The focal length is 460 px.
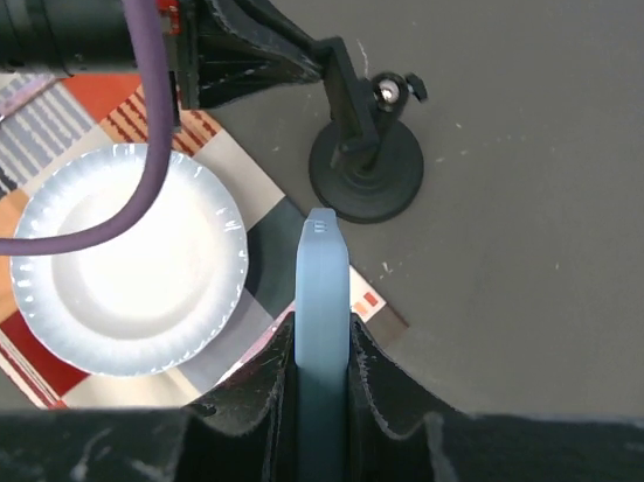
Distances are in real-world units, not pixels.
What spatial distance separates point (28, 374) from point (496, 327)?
440mm

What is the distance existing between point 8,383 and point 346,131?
39.3 cm

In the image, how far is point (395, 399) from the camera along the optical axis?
7.9cm

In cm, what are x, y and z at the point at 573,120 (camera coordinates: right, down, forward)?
(26.2, -12.5, 47.0)

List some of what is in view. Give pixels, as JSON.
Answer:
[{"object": "phone stand", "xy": [364, 168]}]

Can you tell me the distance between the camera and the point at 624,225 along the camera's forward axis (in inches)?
17.84

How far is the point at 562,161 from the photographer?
1.520 feet

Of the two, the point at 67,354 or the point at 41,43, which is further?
the point at 67,354

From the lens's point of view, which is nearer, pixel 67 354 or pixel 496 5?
pixel 67 354

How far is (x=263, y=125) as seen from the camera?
0.469 meters

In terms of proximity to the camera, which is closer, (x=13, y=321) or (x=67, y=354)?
(x=67, y=354)

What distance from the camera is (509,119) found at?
0.470 m

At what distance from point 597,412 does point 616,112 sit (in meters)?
0.308

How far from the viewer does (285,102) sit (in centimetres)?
47.2

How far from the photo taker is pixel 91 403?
1.377 ft

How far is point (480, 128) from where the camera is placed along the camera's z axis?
1.537 feet

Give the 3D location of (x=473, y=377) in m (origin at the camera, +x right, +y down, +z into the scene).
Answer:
(0.146, 0.132, 0.431)

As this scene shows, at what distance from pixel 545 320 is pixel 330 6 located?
1.282 feet
